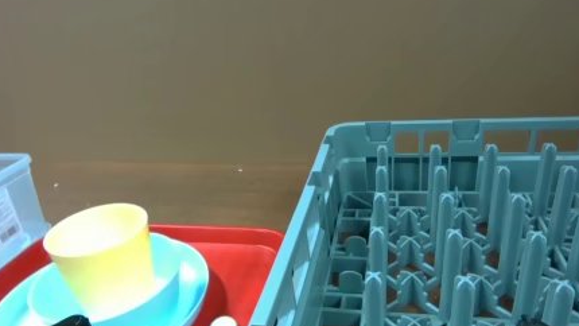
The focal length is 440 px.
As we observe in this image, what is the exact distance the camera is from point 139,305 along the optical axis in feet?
1.056

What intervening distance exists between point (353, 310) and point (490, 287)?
111mm

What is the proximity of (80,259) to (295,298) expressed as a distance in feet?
0.527

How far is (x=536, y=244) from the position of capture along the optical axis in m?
0.294

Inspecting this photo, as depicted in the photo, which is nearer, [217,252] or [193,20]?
[217,252]

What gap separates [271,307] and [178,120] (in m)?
0.516

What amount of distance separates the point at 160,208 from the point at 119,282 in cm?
25.5

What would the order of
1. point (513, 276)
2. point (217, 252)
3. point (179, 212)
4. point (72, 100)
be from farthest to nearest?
point (72, 100) → point (179, 212) → point (217, 252) → point (513, 276)

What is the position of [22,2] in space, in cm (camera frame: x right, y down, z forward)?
(-40.3, -24.3, 67.5)

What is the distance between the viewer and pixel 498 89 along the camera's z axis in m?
0.579

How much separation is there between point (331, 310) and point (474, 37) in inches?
16.20

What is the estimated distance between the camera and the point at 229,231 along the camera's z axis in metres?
0.475

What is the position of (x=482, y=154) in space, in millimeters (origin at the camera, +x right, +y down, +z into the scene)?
(213, -10, 475)

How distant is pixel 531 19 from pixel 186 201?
50.1 centimetres

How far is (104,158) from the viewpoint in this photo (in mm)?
758

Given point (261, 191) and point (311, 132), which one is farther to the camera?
point (311, 132)

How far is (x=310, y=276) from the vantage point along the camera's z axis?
1.036 feet

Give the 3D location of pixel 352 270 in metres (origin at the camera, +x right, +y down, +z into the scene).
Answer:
(0.057, 0.098, 0.393)

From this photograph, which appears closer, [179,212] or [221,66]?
[179,212]

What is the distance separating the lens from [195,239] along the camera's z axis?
0.480 m

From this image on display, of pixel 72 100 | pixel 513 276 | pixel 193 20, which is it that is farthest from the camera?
pixel 72 100

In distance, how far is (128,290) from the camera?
34.1cm

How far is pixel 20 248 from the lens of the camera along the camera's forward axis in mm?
481
